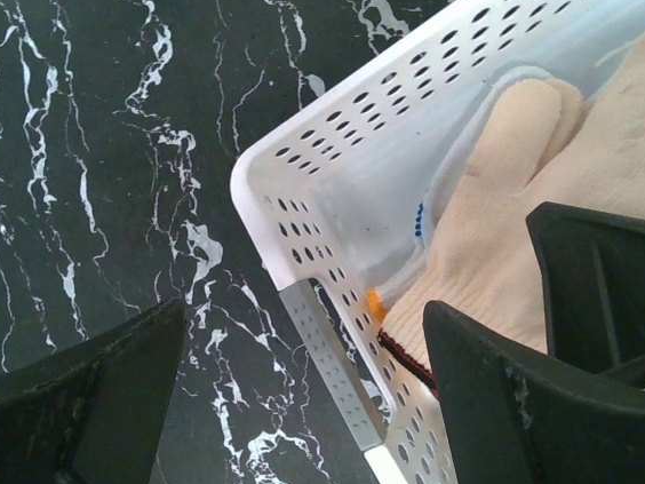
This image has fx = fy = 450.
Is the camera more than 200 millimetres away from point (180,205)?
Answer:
yes
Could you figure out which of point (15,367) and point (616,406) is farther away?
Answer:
point (15,367)
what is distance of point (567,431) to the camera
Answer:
68 millimetres
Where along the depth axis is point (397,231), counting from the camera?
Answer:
269 millimetres
